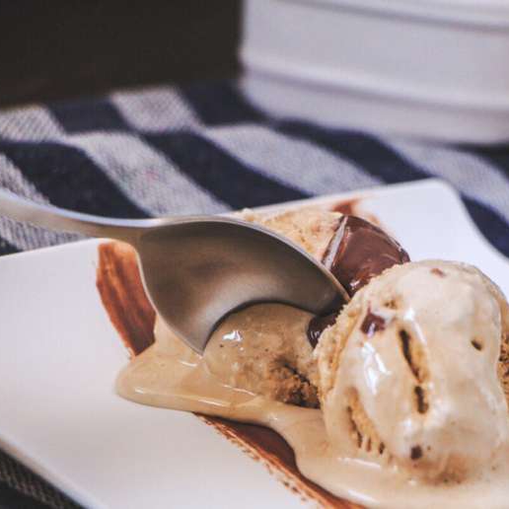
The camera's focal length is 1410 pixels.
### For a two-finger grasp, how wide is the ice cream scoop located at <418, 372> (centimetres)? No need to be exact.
~4 centimeters

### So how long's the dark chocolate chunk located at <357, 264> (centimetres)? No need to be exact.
~3 centimeters

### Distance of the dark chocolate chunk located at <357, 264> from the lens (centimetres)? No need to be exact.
~32 centimeters

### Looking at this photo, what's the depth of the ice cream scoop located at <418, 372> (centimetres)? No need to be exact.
~29 centimeters

